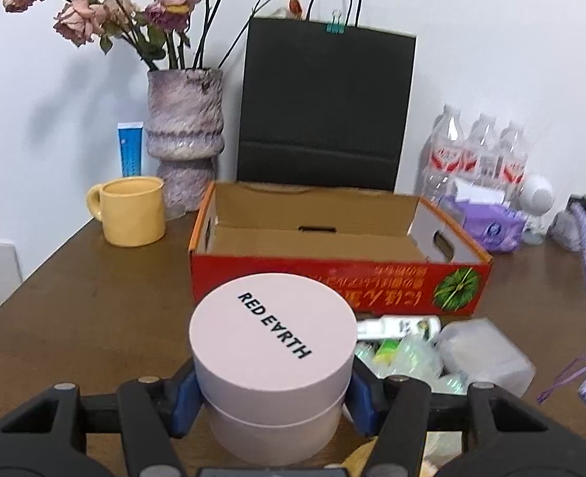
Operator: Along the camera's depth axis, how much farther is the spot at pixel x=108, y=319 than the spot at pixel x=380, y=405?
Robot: Approximately 259 mm.
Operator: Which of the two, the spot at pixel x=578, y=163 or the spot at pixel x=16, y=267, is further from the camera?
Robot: It would be the spot at pixel x=16, y=267.
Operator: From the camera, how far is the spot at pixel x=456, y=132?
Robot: Roughly 647 mm from the viewpoint.
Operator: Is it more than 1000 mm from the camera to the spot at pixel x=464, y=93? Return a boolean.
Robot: false
